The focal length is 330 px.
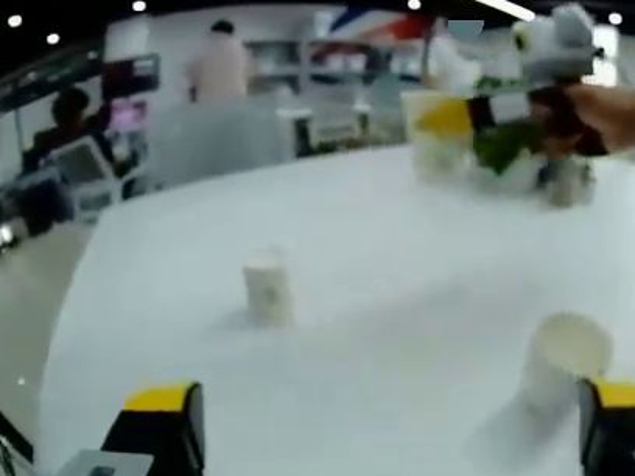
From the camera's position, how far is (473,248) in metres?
0.53

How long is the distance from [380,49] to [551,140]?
5.94 meters

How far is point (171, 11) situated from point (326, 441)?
552.8 centimetres

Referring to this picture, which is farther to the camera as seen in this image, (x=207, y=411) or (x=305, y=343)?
(x=305, y=343)

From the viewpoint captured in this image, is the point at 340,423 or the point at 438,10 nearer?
the point at 340,423

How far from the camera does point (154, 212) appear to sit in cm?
83.9

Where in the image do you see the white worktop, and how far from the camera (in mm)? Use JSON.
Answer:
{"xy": [382, 251], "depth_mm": 550}

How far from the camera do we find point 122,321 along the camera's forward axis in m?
0.43

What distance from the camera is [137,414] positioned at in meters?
0.08

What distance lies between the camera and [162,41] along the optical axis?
3935 millimetres

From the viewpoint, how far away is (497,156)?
2.334 feet

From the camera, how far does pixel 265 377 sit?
32.9cm

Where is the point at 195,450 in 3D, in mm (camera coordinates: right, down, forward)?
(-43, 66, 86)

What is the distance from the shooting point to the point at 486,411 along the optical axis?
252 mm

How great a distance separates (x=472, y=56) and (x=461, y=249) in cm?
140.3

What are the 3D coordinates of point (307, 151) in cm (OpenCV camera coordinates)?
(-10.6, -78.0, 295.6)

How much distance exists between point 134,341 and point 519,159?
0.88m

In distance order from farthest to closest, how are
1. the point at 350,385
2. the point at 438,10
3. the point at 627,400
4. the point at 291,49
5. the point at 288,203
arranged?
the point at 438,10 > the point at 291,49 > the point at 288,203 > the point at 350,385 > the point at 627,400
